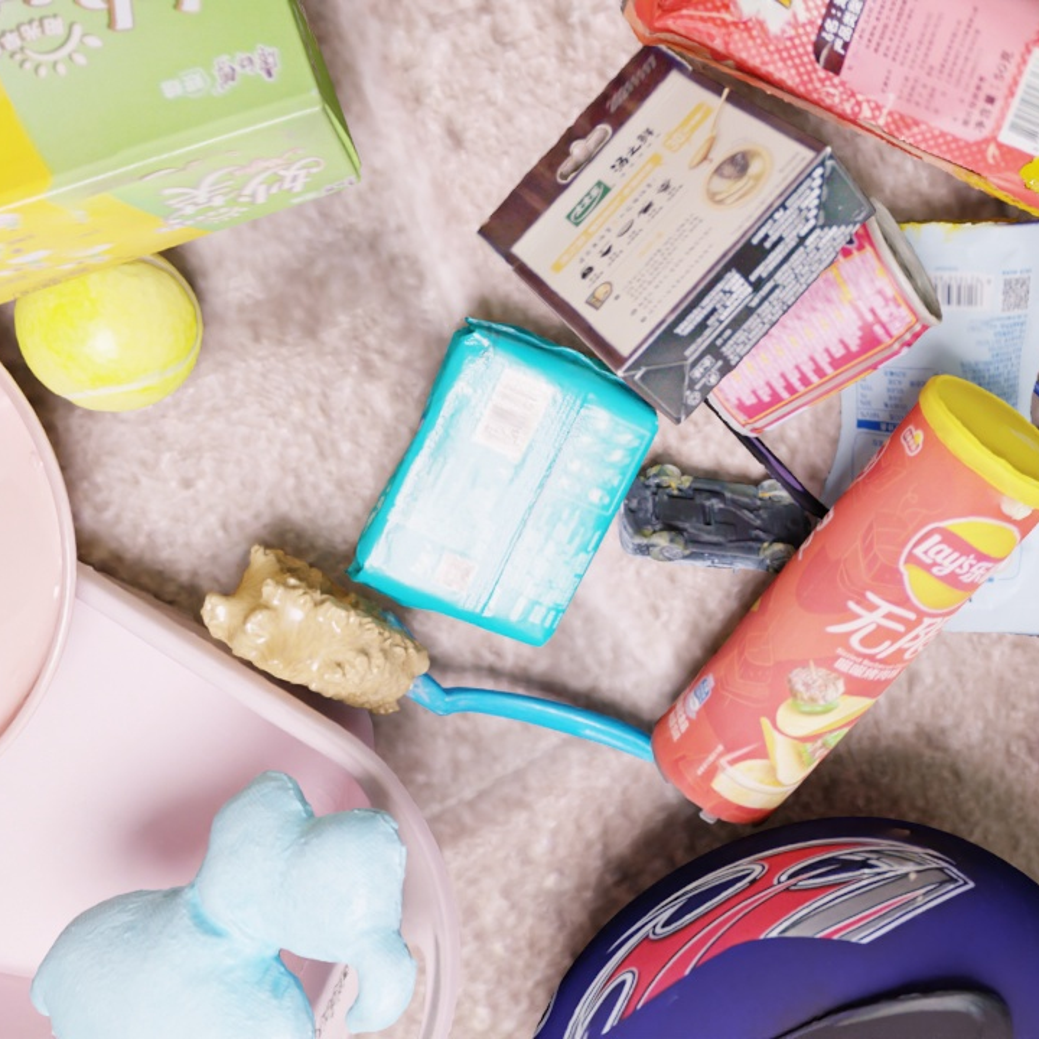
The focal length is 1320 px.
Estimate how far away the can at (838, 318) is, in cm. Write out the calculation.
Endpoints: (905, 235), (735, 430)
Actual size ~ 10.7 cm
Size in the image = sqrt((905 - 735)**2 + (430 - 235)**2) = 259 px
Distance from the camera = focal length * actual size / size in the image = 1320 * 10.7 / 259 = 54.5 cm
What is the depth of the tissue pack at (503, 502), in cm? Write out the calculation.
Endpoints: (571, 348), (448, 617)
Actual size ~ 12.5 cm
Size in the image = sqrt((571 - 448)**2 + (617 - 348)**2) = 296 px
Distance from the camera = focal length * actual size / size in the image = 1320 * 12.5 / 296 = 55.7 cm
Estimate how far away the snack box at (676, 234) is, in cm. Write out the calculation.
Endpoints: (774, 113), (574, 333)
Actual size ~ 11.9 cm
Size in the image = sqrt((774 - 574)**2 + (333 - 113)**2) = 297 px
Distance from the camera = focal length * actual size / size in the image = 1320 * 11.9 / 297 = 52.9 cm
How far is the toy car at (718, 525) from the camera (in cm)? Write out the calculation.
Endpoints: (622, 505), (810, 532)
Actual size ~ 8.5 cm
Size in the image = sqrt((810 - 622)**2 + (532 - 505)**2) = 190 px
Distance from the camera = focal length * actual size / size in the image = 1320 * 8.5 / 190 = 59.1 cm
